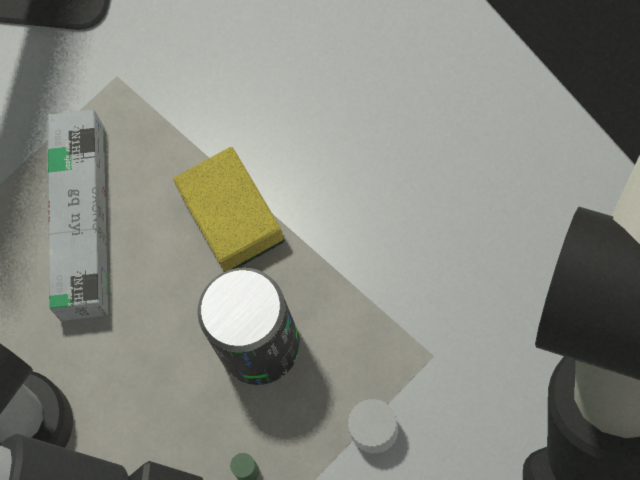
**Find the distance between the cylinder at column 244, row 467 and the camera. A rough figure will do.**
1.2 m.

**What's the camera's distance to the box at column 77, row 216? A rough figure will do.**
1.3 m.

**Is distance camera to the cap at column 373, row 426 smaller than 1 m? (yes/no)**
No.

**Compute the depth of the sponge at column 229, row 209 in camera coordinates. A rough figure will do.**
1.3 m.

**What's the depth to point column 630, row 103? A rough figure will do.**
2.2 m.

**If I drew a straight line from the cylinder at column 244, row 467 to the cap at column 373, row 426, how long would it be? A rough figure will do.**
0.1 m.

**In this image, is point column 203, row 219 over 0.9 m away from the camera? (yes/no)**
Yes.

